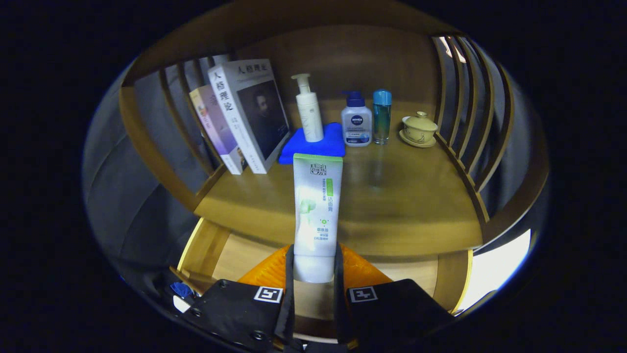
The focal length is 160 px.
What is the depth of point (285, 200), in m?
0.254
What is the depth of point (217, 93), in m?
0.182
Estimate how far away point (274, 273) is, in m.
0.088
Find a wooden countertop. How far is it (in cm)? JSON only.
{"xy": [401, 206], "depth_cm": 21.0}
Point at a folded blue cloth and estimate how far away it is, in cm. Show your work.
Location: (315, 144)
Edges: (283, 147), (343, 139)
Size in the image = sqrt((343 - 283)^2 + (147 - 139)^2) = 61 px
Actual size: about 12.7 cm
Distance from the camera = focal length * actual size / size in the image = 160 * 12.7 / 61 = 33.3 cm
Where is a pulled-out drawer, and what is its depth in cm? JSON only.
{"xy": [229, 255], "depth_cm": 30.6}
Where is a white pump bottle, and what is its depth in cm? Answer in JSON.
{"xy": [308, 110], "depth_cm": 29.2}
